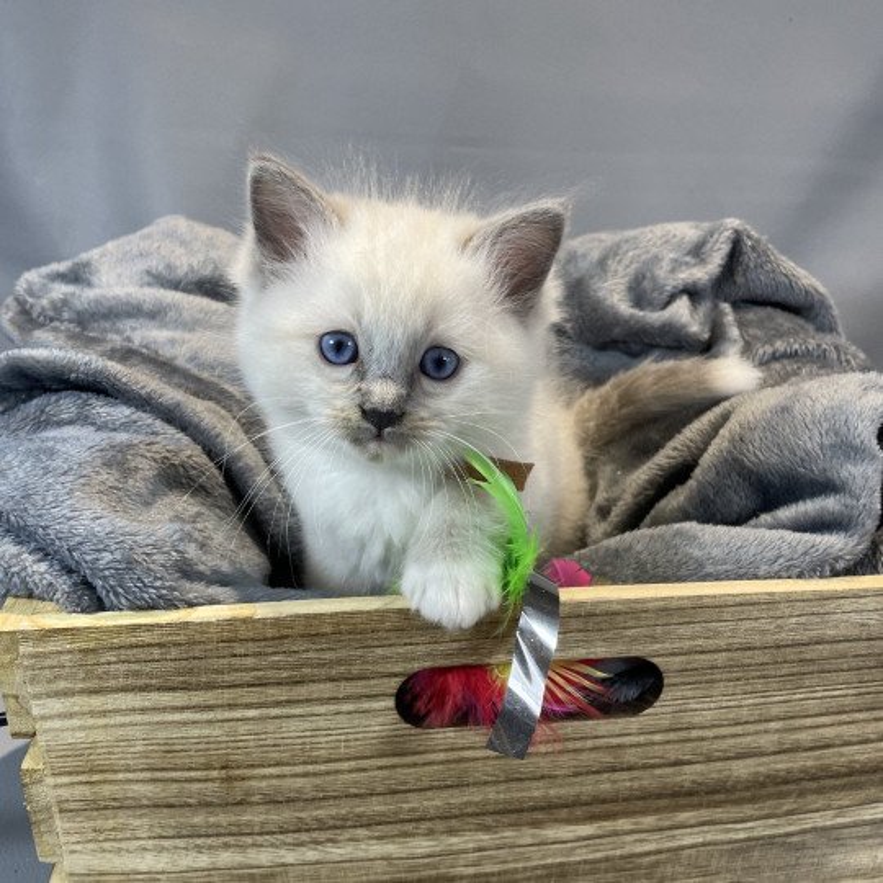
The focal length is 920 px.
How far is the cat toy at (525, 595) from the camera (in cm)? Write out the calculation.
Endpoints: (497, 462), (415, 727)
Physical size: about 7.5 cm
Size in pixels = sqrt((497 - 415)^2 + (727 - 462)^2) = 277 px
Depth = focal length * physical size / size in pixels = 920 * 7.5 / 277 = 24.9 cm
